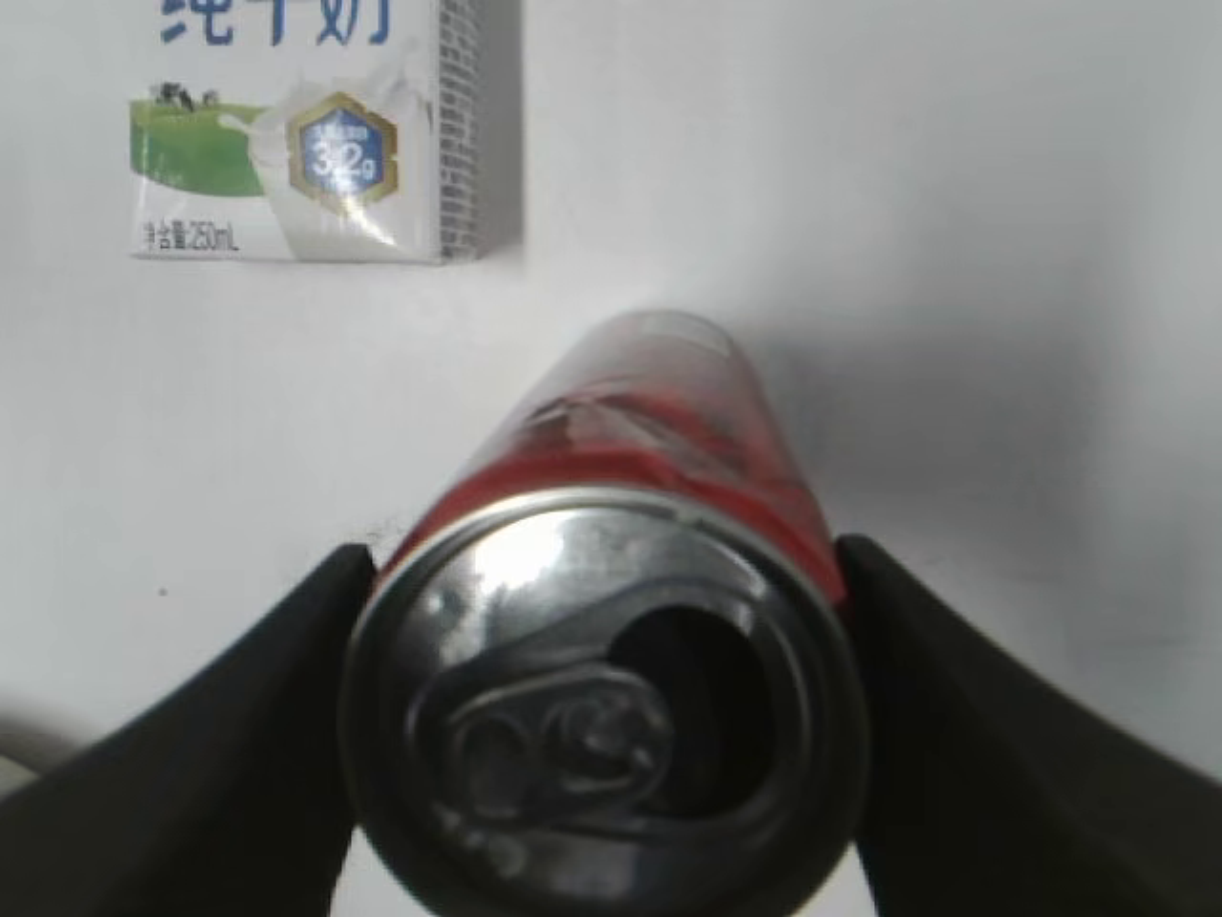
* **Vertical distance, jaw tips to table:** 4.6 inches
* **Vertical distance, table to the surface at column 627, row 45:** 0.0 inches
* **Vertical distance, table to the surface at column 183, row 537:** 0.0 inches
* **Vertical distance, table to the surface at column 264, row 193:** 1.7 inches
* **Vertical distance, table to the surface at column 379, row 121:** 1.7 inches
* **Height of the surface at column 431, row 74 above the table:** 1.6 inches
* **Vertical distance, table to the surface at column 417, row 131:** 1.6 inches
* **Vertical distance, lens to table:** 9.0 inches
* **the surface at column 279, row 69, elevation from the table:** 1.7 inches
